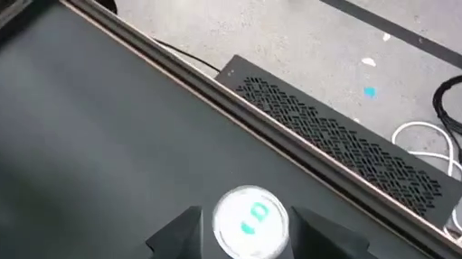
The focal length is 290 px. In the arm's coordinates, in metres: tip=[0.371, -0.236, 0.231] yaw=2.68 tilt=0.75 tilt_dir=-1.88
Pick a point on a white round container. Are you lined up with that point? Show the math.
White round container: at (251, 224)
Going straight down, the gripper lands at: (254, 244)
Error right in the image ≈ 0.000 m
Error up in the image ≈ 0.014 m
Image right, in the arm's axes = (cos(yaw), sin(yaw)) = (cos(2.68), sin(2.68)) = (-0.895, 0.445)
Image up, in the arm's axes = (-sin(yaw), cos(yaw)) = (-0.445, -0.895)
Move = error right * image right + error up * image up = 0.000 * (-0.895, 0.445) + 0.014 * (-0.445, -0.895) = (-0.006, -0.013) m
Target = tip + move = (0.371, -0.236) + (-0.006, -0.013) = (0.365, -0.249) m
Length of the move = sqrt((-0.006)^2 + (-0.013)^2) = 0.014 m
Lined up (within 0.02 m)? 0.014 < 0.02, so yes
